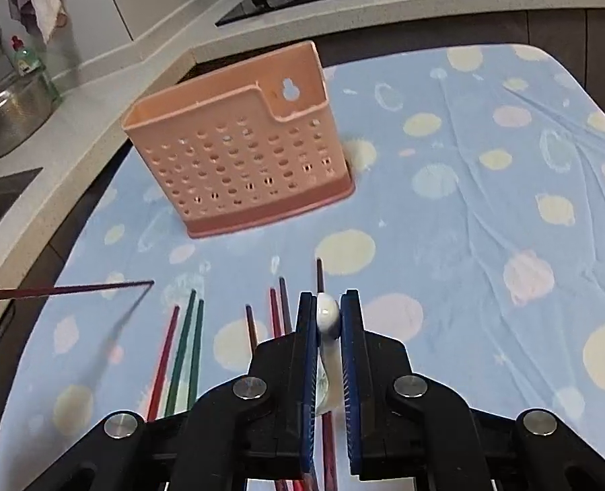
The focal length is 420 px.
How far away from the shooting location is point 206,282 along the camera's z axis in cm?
38.9

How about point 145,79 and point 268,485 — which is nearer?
point 268,485

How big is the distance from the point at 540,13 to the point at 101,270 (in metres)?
0.79

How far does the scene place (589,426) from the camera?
0.20 meters

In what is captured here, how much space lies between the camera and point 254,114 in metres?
0.33

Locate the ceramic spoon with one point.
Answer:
(326,313)

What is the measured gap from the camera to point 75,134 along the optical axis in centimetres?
65.2

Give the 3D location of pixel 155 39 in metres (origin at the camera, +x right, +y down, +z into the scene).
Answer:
(-0.359, -0.478, 0.861)

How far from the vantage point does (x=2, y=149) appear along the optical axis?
2.507 ft

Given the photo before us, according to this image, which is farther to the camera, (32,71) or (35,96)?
(32,71)

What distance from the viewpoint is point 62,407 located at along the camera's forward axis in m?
0.33

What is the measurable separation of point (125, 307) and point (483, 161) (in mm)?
390

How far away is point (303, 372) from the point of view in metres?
0.09

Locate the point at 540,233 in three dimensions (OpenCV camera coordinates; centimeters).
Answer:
(19.7, -0.7, 30.6)

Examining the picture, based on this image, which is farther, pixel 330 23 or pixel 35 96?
pixel 35 96

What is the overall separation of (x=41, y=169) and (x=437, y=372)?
664mm

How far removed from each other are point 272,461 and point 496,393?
0.739ft

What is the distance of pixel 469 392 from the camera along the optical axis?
0.808 feet
